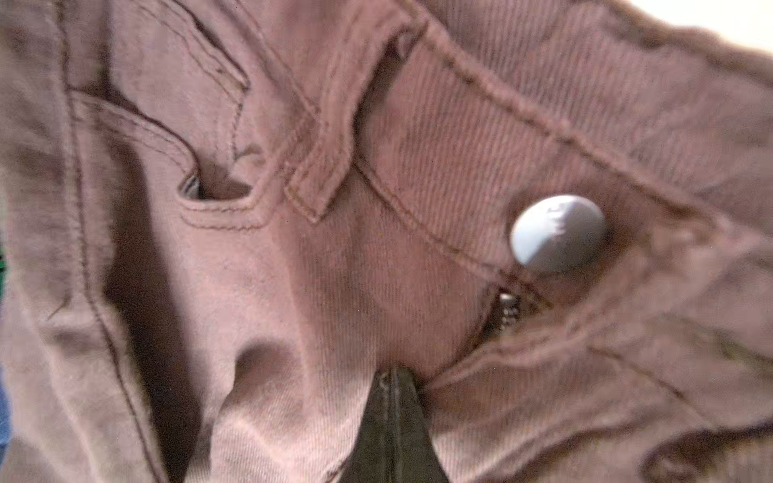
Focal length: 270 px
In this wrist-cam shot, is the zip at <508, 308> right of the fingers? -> Yes.
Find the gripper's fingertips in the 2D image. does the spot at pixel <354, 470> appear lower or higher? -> Lower.
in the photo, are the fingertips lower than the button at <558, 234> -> Yes.
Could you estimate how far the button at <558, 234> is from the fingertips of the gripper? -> 0.072 m.
